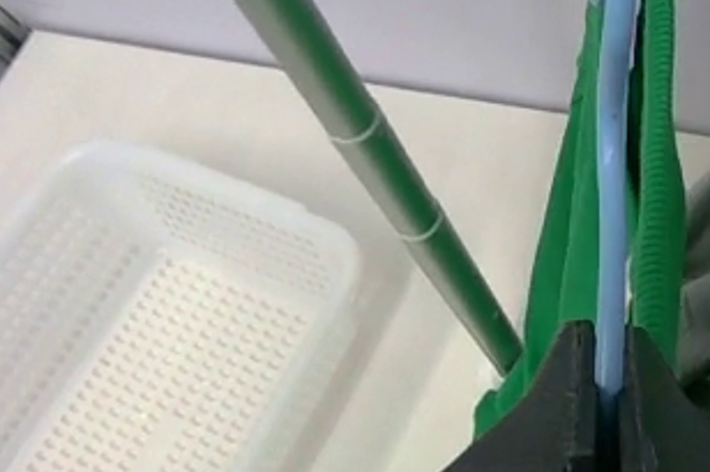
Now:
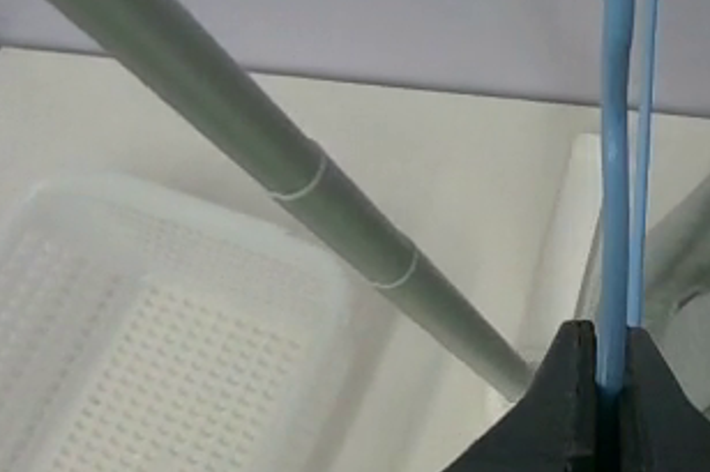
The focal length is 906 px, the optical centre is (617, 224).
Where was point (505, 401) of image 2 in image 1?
[498, 376]
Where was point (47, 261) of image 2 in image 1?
[73, 226]
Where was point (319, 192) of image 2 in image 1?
[370, 143]
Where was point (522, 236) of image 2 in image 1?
[520, 231]
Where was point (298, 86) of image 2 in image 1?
hidden
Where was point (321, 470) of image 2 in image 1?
[319, 437]
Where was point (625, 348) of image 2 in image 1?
on the gripper
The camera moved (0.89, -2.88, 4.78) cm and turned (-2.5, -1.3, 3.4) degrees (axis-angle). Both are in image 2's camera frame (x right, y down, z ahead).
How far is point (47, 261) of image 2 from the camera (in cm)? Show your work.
Match in image 1: (73, 226)
Lens distortion: too large to triangulate
Depth by eye: about 60.7 cm
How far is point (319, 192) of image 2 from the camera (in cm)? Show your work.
Match in image 1: (370, 143)
Lens distortion: small
Corrected for the turn = (370, 143) rotated by (2.5, 1.3, -3.4) degrees = (385, 118)
Disparity in y = 118 - 192 = -74 px
Pixels from centre = 118 - 224 = -106 px
Depth = (focal length * move down - pixels from centre * move ahead) / disparity = (906 * (-2.88) - (-106) * 4.78) / (-74) = (-2609.28 - (-506.68)) / (-74) = -2102.6 / (-74) = 28.4 cm
